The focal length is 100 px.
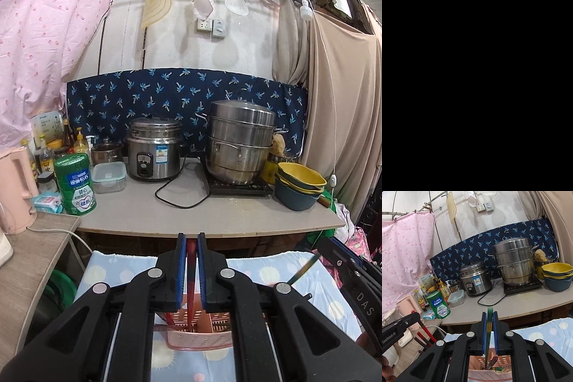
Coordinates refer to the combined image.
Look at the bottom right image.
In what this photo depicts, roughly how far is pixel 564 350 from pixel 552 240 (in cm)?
90.4

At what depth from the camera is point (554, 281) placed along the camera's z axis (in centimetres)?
43.9

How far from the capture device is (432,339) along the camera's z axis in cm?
20.0

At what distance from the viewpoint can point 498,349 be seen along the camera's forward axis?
60mm

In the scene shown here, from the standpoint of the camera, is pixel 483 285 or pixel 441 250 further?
pixel 441 250

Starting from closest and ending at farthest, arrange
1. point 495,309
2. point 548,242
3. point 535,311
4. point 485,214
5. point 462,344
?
1. point 462,344
2. point 535,311
3. point 495,309
4. point 548,242
5. point 485,214

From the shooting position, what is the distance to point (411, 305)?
1.885ft

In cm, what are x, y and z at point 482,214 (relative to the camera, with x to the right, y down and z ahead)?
(2.2, -81.5, 89.5)

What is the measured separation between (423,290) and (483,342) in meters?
0.982

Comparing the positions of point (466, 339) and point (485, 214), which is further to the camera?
point (485, 214)

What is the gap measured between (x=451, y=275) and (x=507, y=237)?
30.83 inches

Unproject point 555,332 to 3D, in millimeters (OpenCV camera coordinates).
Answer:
(316, 188, 273)

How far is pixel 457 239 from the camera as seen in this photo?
41.92 inches

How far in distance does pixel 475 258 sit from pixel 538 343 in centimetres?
100.3

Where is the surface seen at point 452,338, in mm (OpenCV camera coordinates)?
(-143, 278, 465)

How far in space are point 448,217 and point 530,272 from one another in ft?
3.767

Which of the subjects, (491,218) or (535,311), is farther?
(491,218)

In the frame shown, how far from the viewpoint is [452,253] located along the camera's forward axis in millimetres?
1033

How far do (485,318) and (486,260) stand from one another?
926 mm

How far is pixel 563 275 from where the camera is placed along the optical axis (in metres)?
0.392

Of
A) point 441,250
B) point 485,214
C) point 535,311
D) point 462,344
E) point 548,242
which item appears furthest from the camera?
point 441,250

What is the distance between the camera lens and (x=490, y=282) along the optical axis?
85.5 cm

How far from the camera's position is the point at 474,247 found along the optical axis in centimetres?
95.0
